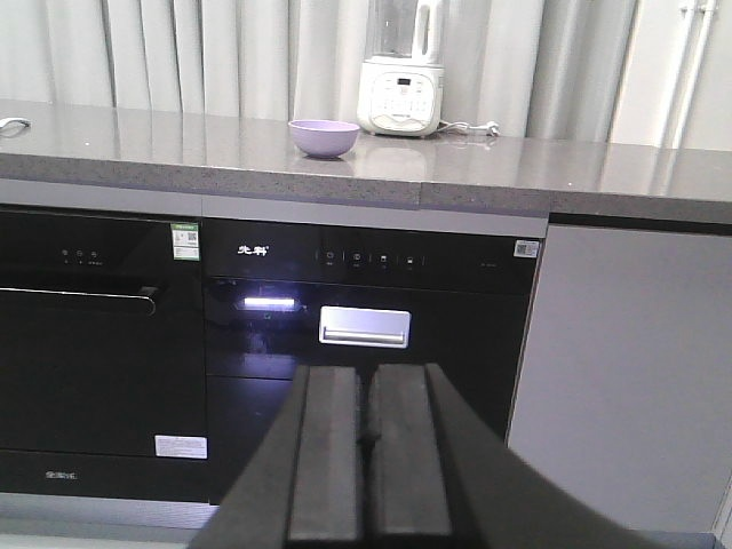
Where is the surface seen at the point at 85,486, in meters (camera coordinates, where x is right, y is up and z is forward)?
(-0.560, -0.462, 1.143)

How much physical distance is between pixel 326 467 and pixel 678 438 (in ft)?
4.147

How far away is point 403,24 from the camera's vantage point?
1.340 m

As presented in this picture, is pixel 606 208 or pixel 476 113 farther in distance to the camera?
pixel 476 113

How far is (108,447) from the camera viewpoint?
1112 millimetres

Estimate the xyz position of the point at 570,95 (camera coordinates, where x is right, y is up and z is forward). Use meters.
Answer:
(0.547, 0.430, 1.520)

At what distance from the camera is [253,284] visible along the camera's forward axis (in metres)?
1.001

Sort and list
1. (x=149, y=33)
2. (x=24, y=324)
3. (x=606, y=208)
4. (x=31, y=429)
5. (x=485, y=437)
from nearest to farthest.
(x=485, y=437) → (x=606, y=208) → (x=24, y=324) → (x=31, y=429) → (x=149, y=33)

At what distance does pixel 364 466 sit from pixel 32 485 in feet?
4.317

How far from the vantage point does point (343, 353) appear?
1.053 meters

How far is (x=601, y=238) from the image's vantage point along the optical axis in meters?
0.980

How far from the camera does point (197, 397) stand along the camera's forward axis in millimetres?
1078

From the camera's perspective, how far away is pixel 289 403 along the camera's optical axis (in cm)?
9.7

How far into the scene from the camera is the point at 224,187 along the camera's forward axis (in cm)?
93.1

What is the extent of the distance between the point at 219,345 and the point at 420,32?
33.02 inches

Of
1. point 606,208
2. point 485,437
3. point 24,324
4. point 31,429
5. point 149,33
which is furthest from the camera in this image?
point 149,33

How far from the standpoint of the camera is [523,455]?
114.3cm

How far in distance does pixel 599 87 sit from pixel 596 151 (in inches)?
9.65

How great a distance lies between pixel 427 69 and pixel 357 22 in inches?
10.21

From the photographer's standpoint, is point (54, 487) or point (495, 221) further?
point (54, 487)

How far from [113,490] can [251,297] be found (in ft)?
1.694

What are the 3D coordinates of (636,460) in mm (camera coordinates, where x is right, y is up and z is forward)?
(545, -411, 1148)

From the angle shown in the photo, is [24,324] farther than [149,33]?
No
